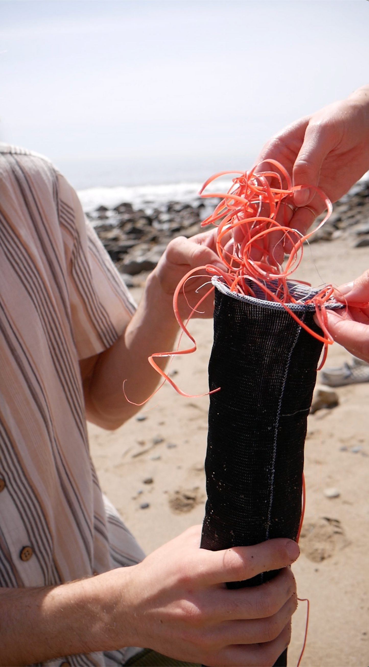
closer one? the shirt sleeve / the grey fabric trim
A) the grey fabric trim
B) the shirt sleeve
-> A) the grey fabric trim
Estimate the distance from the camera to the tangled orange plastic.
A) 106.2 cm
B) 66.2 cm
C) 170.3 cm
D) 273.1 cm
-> B) 66.2 cm
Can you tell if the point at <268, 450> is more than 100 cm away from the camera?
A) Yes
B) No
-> B) No
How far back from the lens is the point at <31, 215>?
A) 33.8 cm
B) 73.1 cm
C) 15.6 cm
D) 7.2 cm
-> B) 73.1 cm
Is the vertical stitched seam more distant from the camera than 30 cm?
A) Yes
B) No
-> A) Yes
